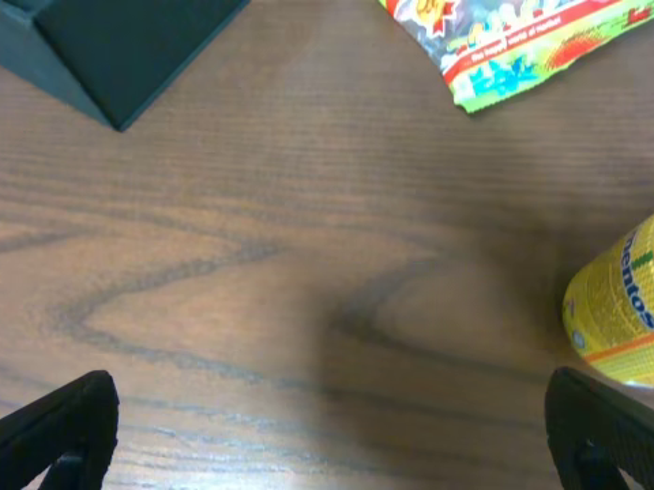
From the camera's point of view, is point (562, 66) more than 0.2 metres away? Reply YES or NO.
YES
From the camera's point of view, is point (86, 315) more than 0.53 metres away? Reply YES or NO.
NO
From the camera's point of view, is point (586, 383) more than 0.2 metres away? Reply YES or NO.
NO
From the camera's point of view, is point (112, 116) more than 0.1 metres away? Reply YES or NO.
YES
